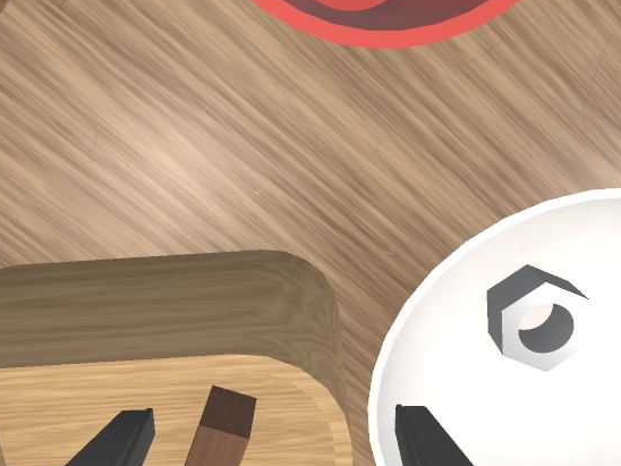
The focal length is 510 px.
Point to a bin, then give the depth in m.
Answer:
(134,337), 0.141 m

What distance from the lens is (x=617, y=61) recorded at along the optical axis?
17.4 cm

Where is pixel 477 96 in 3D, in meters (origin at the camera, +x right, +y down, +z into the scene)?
(0.060, -0.049, 0.178)

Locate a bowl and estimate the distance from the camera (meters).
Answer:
[603, 400], 0.215 meters

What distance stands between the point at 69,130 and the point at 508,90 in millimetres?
159

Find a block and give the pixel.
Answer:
(215, 451)

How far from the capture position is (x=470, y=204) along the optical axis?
0.191 metres

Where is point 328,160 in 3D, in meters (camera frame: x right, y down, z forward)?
(0.006, -0.027, 0.186)

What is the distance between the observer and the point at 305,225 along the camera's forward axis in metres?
0.195

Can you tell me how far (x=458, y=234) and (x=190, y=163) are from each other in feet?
0.345

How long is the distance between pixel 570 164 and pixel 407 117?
0.065m

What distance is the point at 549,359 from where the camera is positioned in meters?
0.189

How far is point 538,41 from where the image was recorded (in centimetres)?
17.2

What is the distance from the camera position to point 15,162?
188 millimetres

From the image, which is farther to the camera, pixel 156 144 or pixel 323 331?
pixel 156 144

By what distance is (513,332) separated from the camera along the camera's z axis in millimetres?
185

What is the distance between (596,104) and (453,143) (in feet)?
0.174

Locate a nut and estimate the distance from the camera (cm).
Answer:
(547, 336), 19.6 cm

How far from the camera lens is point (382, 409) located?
183 mm
